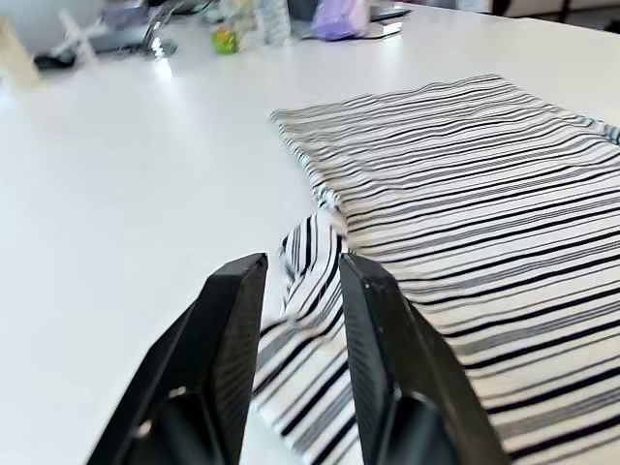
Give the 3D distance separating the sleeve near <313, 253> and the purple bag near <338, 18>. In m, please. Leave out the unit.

0.677

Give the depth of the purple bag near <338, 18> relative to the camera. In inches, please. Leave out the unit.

25.4

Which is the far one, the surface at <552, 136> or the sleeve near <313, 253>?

surface at <552, 136>

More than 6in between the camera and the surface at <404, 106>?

yes

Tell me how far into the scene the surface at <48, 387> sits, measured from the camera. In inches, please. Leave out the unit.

6.4

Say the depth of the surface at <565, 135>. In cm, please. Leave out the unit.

27.7

